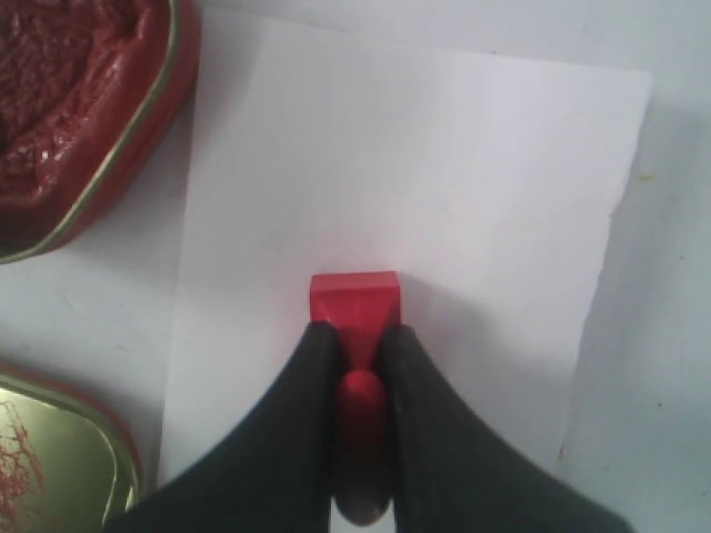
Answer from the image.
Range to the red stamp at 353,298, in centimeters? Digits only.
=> 11.9
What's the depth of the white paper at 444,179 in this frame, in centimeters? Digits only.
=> 12.6
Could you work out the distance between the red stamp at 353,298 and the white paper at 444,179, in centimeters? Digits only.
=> 3.5
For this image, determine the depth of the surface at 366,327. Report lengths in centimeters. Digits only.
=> 11.7
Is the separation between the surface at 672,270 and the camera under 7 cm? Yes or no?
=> No.
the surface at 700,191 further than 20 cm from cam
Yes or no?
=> No.
